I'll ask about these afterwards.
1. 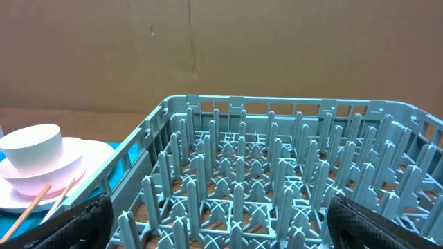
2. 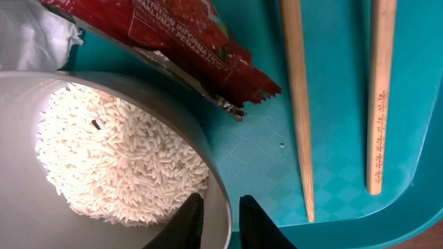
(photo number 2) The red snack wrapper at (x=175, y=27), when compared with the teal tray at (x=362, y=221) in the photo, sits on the left.
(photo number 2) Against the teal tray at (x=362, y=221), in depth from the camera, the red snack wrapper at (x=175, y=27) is closer.
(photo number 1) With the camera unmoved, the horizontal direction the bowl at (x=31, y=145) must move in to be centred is right.
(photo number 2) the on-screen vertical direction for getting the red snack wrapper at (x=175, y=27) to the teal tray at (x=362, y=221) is down
